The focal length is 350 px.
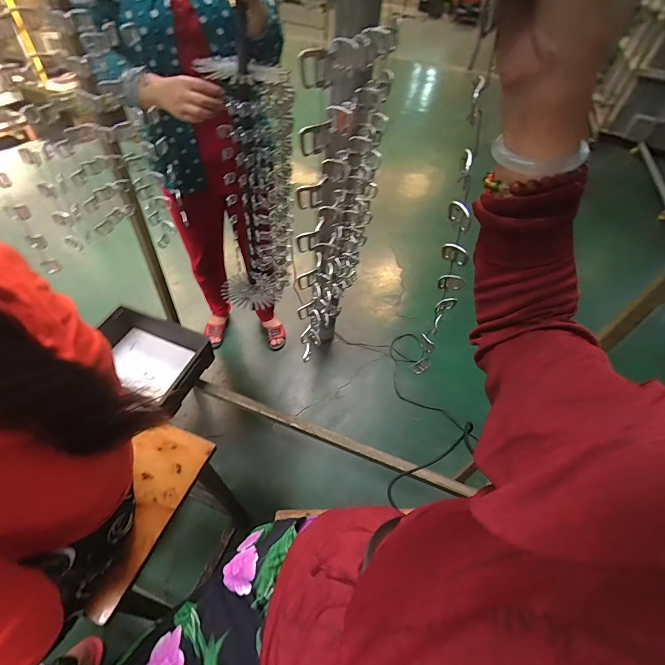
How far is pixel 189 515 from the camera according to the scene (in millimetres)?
1108

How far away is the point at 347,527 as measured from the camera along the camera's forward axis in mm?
446

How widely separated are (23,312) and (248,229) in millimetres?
725

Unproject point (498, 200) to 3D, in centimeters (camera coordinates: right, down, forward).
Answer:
(13.4, -10.7, 28.5)

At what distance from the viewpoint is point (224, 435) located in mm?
1375

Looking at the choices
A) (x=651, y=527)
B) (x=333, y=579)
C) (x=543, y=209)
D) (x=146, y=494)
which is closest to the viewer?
(x=651, y=527)

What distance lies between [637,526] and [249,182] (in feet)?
3.09

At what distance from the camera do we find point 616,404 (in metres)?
0.20

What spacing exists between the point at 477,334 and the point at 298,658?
1.216 ft

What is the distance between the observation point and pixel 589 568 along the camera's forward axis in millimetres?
148

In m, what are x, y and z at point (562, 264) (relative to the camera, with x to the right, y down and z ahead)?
(0.195, -0.058, 0.299)

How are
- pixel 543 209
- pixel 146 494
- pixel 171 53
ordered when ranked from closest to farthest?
pixel 543 209 → pixel 146 494 → pixel 171 53

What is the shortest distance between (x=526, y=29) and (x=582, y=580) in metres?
0.30

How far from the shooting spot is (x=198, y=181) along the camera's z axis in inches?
42.12

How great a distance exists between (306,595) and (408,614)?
0.20m

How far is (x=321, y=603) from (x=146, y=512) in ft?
1.33

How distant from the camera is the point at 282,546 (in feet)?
1.53

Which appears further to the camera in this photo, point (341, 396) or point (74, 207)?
point (341, 396)

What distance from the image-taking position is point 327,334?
1725 mm

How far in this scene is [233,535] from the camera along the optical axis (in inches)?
40.60

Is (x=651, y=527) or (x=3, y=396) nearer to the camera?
(x=651, y=527)

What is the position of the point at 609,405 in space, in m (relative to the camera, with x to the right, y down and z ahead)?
(0.157, 0.042, 0.200)

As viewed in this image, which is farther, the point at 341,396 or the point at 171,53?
the point at 341,396
